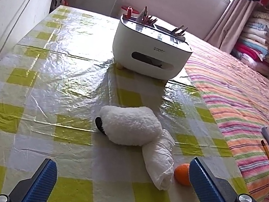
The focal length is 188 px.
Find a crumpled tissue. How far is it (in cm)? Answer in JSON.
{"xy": [159, 159], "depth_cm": 26.4}
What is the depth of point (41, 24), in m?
0.546
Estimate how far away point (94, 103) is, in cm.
35.3
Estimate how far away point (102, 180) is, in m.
0.241
